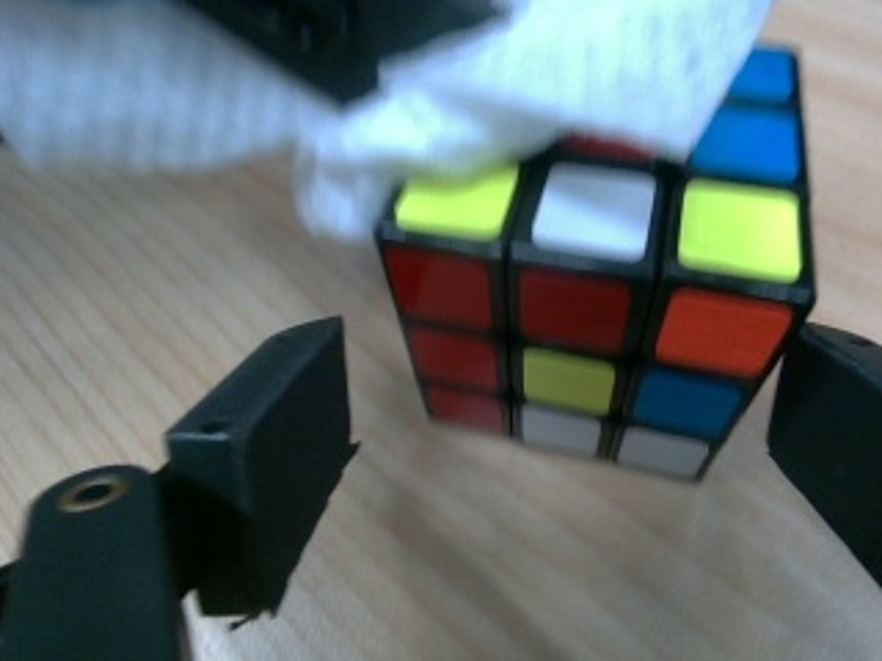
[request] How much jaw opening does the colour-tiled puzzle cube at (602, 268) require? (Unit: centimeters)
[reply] Roughly 6.0 cm.
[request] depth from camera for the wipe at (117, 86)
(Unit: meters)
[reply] Roughly 0.073 m from the viewpoint.
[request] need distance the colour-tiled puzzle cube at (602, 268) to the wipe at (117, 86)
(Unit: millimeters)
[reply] Roughly 63 mm.
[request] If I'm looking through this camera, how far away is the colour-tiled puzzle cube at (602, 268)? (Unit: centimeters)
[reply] About 6.7 cm.
